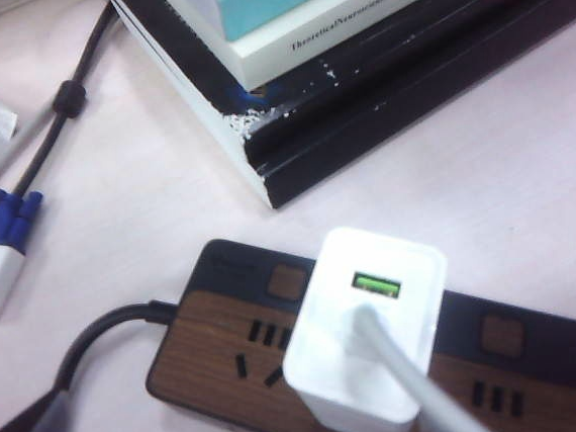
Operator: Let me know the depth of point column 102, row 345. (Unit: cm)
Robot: 22.5
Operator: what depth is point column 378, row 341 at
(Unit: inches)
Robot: 4.1
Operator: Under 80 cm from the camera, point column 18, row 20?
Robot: Yes.
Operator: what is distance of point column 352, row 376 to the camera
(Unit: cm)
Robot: 10.7
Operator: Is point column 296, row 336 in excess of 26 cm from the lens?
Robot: No.
